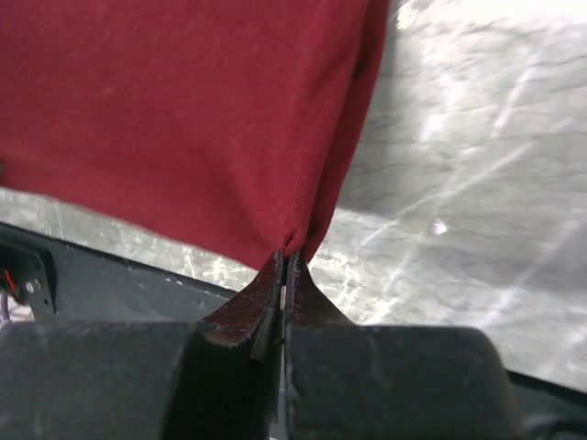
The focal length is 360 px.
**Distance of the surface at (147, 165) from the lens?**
It's about 0.238 m away.

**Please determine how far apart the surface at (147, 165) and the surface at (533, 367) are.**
roughly 0.255 m

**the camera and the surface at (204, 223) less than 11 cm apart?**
no

